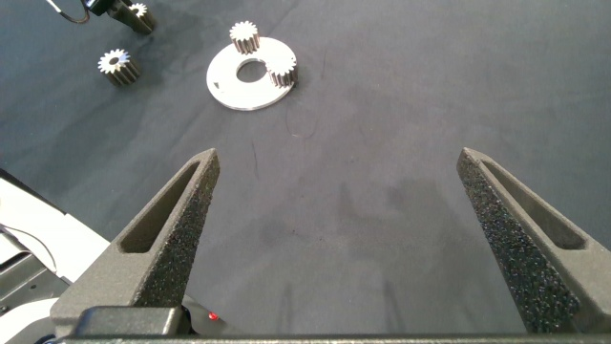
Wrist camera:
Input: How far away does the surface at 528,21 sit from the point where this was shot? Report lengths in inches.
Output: roughly 18.3 inches
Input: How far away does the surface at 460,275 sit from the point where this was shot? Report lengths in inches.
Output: roughly 12.8 inches
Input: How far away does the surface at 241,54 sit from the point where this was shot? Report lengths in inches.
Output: roughly 18.7 inches
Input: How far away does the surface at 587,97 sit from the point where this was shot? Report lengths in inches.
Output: roughly 15.7 inches
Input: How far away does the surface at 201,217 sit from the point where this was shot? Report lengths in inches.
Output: roughly 4.2 inches
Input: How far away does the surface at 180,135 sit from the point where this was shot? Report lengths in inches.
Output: roughly 17.1 inches
